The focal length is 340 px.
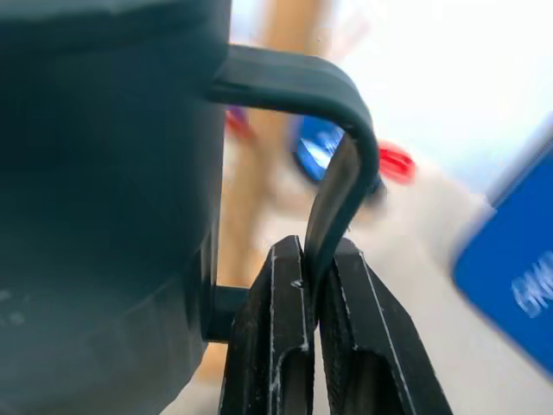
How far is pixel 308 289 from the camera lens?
0.07 meters

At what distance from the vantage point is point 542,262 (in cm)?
26.8

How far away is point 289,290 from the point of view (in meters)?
0.07

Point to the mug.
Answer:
[104, 174]

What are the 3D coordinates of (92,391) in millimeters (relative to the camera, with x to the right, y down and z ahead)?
(-40, 40, 74)

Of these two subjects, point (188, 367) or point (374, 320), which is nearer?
point (374, 320)

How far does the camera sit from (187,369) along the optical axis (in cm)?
9.4

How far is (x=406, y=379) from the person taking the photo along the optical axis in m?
0.06

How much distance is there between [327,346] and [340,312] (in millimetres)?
12

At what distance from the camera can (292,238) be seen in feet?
0.27

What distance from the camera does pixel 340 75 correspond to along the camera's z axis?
6.2 cm

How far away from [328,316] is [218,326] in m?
0.04

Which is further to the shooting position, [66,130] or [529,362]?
[529,362]

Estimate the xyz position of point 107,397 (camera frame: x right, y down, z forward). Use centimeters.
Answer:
(-3.8, 4.4, 7.7)

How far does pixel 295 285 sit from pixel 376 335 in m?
0.02

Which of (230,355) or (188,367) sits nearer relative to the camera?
(230,355)

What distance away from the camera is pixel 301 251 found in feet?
0.26

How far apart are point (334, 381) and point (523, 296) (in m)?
0.29
